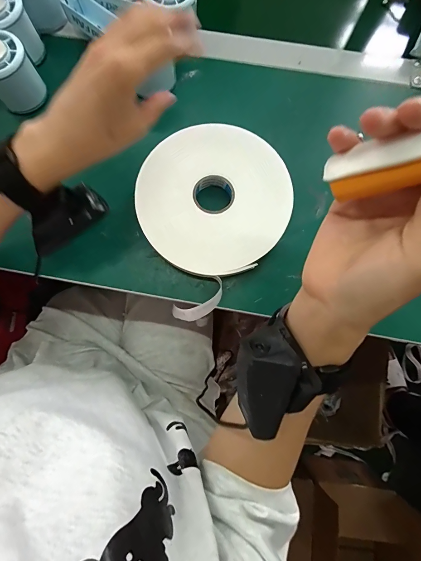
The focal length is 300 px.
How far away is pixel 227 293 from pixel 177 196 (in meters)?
0.114

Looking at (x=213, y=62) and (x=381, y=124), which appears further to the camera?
(x=213, y=62)

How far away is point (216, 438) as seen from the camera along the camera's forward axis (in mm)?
270

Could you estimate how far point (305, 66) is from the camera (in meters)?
0.357

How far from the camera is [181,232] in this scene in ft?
1.010

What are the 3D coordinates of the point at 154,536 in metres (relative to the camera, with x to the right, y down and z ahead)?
(-0.035, 0.155, 0.194)

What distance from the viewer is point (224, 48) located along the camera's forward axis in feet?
1.202

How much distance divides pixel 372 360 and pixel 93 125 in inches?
34.98

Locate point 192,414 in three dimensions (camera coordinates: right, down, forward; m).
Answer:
(-0.027, 0.194, 0.453)

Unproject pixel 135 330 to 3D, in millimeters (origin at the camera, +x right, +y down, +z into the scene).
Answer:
(-119, 77, 477)

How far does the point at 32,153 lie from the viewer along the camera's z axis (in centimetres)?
21.3

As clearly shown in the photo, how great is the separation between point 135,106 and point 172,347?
0.339m

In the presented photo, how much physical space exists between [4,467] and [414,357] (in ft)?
3.811

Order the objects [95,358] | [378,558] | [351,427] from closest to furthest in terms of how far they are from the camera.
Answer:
[95,358], [351,427], [378,558]

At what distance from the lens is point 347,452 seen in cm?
95.9

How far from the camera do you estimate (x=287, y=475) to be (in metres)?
0.256

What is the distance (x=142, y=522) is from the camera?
19.5 centimetres

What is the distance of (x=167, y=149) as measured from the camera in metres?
0.311

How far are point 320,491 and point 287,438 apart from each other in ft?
2.245

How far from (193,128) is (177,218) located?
0.328ft

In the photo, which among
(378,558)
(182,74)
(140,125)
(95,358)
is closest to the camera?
(140,125)

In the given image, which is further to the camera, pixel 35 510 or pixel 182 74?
pixel 182 74

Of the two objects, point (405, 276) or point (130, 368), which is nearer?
point (405, 276)
